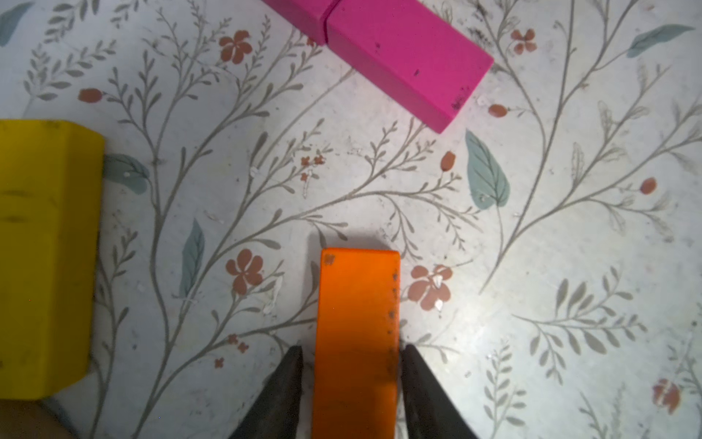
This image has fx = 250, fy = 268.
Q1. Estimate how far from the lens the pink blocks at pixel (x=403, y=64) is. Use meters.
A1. About 0.090 metres.

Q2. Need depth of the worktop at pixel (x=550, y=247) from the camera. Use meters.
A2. About 0.102 metres.

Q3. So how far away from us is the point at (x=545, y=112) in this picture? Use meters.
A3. About 0.106 metres.

